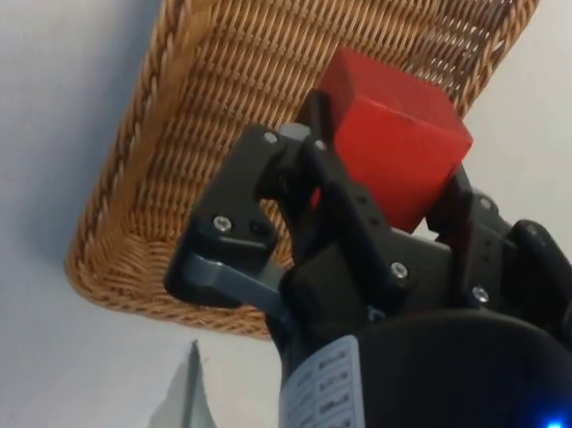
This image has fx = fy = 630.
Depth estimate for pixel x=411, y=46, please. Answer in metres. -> 0.407 metres
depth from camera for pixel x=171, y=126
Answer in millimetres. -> 399 millimetres
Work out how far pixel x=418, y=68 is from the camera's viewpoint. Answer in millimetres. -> 405 millimetres
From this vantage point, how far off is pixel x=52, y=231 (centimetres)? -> 43.1 centimetres
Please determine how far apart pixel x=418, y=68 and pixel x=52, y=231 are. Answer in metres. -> 0.265 metres
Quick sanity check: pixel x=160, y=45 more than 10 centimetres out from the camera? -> yes
